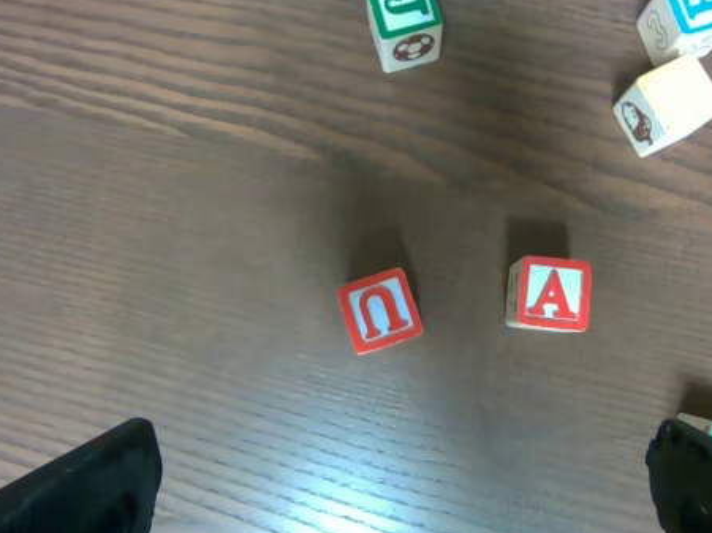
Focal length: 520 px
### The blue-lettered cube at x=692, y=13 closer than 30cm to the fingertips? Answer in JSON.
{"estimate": true}

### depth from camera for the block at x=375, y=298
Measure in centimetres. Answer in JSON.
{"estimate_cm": 21.8}

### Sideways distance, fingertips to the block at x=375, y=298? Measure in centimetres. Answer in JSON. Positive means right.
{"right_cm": -0.9}

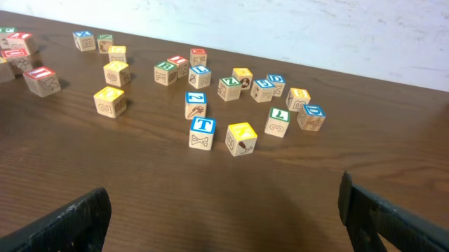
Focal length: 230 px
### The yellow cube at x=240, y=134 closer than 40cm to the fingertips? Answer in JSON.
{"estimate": true}

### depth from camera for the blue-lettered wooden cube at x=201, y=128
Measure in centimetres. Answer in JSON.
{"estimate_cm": 28.3}

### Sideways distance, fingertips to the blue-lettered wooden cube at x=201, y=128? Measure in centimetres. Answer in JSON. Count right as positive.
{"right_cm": -2.7}

